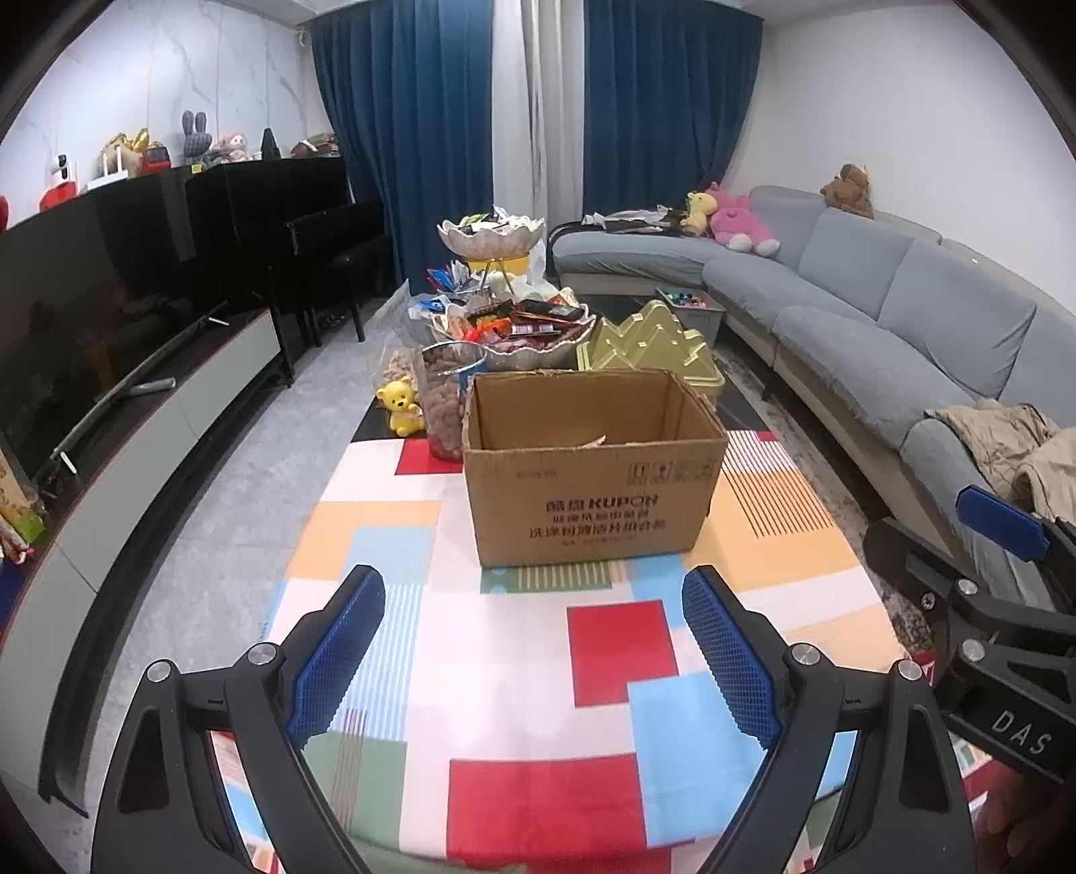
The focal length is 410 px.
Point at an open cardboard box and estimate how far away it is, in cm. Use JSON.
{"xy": [592, 491], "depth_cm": 35.3}
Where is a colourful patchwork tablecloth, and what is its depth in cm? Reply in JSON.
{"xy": [539, 673], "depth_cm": 32.8}
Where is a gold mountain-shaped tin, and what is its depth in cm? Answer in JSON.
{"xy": [649, 347], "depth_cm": 51.6}
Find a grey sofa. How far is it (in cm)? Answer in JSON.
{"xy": [875, 337], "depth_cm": 96.9}
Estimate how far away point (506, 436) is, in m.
0.48
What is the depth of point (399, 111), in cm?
182.1
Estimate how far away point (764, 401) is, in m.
1.42
